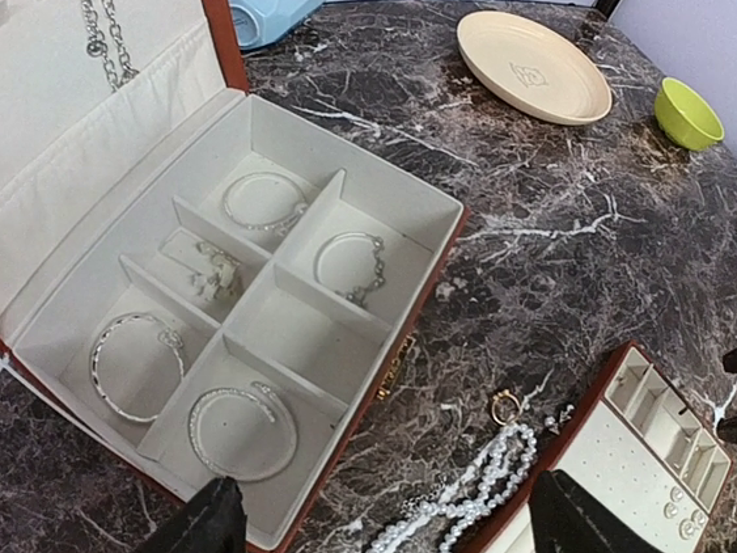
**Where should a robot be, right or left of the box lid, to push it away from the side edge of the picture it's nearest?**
left

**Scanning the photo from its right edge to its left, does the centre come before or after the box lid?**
before

